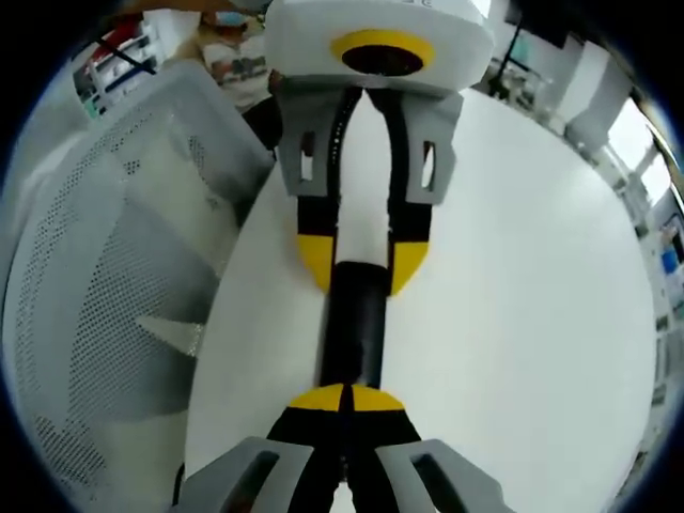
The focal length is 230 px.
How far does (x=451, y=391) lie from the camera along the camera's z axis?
138 millimetres

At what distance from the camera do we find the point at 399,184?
0.117 m

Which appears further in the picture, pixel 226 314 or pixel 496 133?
pixel 496 133

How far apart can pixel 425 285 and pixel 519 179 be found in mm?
245

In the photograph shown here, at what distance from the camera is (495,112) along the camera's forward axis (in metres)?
0.319

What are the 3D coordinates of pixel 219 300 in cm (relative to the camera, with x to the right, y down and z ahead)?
(-9.9, 2.0, 15.9)

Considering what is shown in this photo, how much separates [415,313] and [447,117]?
132mm

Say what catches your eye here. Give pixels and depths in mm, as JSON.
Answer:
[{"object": "remote", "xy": [355, 331], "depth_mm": 142}]

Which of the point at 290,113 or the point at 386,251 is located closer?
the point at 290,113

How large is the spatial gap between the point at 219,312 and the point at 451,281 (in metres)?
0.186

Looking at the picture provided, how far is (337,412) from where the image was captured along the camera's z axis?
8.0 centimetres

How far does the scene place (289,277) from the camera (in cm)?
16.7

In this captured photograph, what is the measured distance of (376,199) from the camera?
0.196 meters

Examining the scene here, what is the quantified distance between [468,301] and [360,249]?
0.098 meters

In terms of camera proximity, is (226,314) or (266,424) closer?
(266,424)

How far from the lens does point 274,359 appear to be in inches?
5.71

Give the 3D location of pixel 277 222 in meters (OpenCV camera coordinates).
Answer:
(-0.058, -0.045, 0.185)

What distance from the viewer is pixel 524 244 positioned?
0.187 metres
